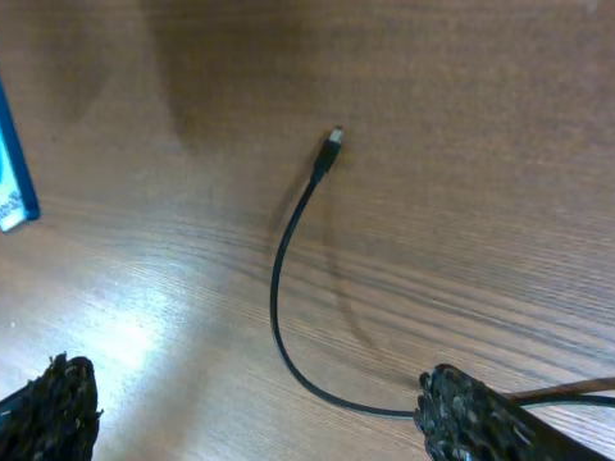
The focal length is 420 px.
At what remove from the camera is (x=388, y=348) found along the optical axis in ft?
0.819

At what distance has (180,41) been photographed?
0.917 feet

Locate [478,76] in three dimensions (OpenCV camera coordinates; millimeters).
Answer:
(83, -76, 212)

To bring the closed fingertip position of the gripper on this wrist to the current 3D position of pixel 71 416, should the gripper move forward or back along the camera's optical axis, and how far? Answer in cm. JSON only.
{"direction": "back", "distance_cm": 1.7}

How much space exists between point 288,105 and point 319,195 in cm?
5.8

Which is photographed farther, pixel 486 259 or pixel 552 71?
pixel 486 259

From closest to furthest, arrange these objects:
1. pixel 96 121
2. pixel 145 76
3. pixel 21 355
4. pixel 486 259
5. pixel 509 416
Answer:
pixel 509 416 → pixel 486 259 → pixel 145 76 → pixel 96 121 → pixel 21 355

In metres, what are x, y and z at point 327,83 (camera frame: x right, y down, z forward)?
(0.011, -0.085, 0.242)

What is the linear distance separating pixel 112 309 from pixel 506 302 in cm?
30.0

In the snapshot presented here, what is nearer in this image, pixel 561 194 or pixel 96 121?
pixel 561 194

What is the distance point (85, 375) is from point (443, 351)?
0.199 m

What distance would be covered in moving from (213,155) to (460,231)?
163 millimetres

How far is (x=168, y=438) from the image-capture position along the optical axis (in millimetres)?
340

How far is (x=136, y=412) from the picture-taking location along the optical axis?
353 millimetres

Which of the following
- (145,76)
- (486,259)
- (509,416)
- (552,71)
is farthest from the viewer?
(145,76)

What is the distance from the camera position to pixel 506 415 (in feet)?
0.235

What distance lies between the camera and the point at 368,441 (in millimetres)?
264

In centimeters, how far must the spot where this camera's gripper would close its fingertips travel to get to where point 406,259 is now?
15.9

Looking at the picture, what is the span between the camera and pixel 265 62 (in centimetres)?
25.6

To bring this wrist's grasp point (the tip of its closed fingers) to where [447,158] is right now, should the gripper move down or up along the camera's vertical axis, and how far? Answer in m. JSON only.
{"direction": "up", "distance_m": 0.072}

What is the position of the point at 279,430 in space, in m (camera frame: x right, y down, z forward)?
(-0.020, 0.141, 0.291)

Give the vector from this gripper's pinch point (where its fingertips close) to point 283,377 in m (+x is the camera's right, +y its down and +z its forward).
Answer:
(-0.007, 0.065, 0.188)

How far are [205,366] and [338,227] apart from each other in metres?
0.155

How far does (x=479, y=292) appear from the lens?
0.226 meters

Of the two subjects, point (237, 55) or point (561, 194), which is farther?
point (237, 55)

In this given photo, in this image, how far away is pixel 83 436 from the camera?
8.3cm

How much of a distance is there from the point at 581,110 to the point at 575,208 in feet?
0.144
